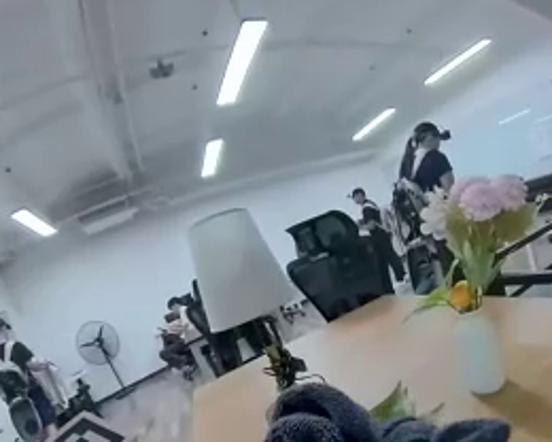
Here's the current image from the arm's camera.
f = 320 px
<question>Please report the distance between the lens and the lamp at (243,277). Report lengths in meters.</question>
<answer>About 0.492 m</answer>
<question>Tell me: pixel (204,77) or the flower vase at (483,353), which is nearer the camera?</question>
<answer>The flower vase at (483,353)</answer>
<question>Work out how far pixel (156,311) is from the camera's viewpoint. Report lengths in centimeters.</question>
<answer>About 541.4 cm</answer>
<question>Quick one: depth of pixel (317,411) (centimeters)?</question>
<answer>About 7.8 cm</answer>
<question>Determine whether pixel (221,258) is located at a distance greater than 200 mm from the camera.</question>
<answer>Yes</answer>
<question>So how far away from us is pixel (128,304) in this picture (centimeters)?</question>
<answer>About 533.5 cm</answer>
